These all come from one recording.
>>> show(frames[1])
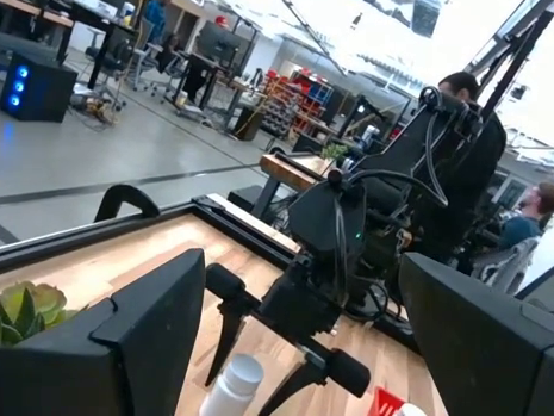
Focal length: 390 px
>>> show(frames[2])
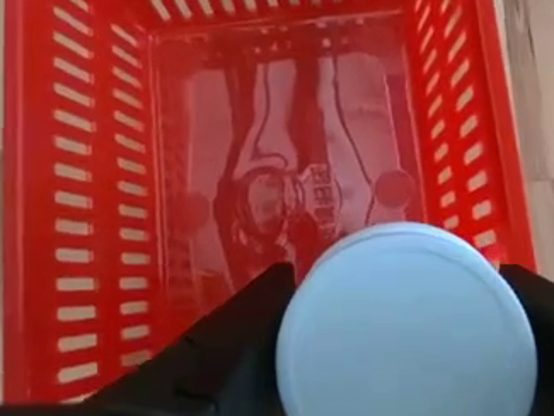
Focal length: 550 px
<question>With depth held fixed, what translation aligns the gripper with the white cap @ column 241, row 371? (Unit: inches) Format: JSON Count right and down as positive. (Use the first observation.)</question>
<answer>{"right_in": -1.6, "down_in": 8.3}</answer>
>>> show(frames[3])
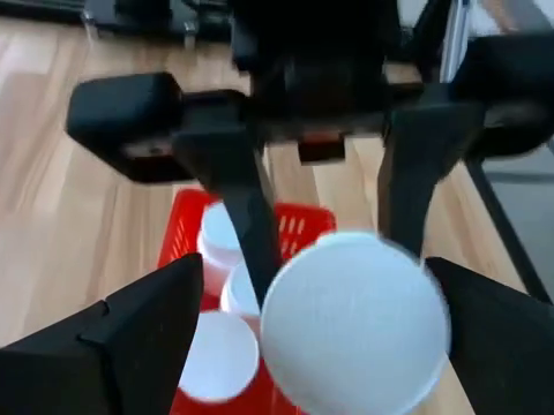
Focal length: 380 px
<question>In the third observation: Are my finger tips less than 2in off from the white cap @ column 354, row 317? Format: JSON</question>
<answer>{"result": true}</answer>
